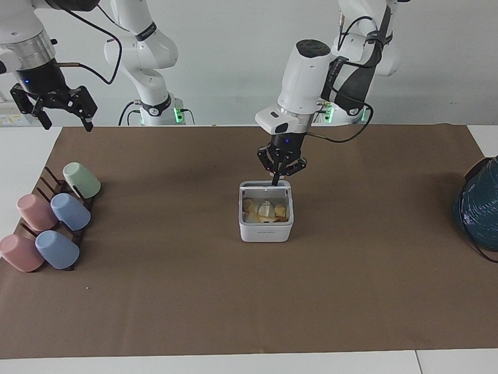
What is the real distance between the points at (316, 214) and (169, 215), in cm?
46.4
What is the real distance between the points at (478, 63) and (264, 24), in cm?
124.3
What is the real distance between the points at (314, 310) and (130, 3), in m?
1.04
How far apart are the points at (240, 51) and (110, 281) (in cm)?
129.5
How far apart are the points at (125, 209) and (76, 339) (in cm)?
38.0
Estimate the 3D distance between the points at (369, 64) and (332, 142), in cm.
53.5
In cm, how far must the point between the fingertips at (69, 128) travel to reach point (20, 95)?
10.4
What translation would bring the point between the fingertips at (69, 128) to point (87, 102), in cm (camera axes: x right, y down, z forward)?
7.3, -4.0, -6.5
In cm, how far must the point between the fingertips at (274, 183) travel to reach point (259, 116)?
21.9
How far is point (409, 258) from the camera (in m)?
0.93
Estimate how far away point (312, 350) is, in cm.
78.7
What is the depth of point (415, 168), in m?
1.13
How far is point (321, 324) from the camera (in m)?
0.82
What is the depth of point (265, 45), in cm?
166.1
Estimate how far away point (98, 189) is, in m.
1.03
